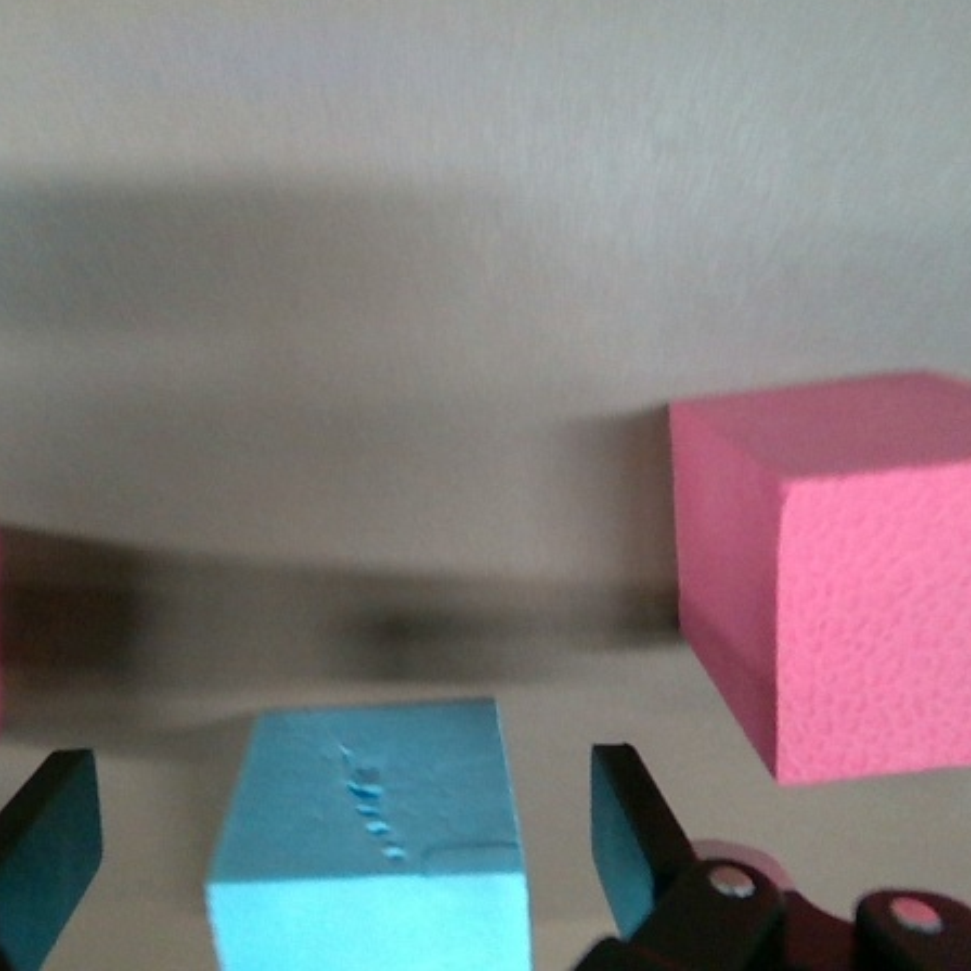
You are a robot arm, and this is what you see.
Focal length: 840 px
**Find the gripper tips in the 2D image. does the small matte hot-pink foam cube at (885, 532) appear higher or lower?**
higher

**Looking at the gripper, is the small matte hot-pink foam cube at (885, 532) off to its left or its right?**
right

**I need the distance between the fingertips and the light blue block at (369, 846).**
about 0.021 metres

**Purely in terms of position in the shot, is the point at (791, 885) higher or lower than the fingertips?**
lower

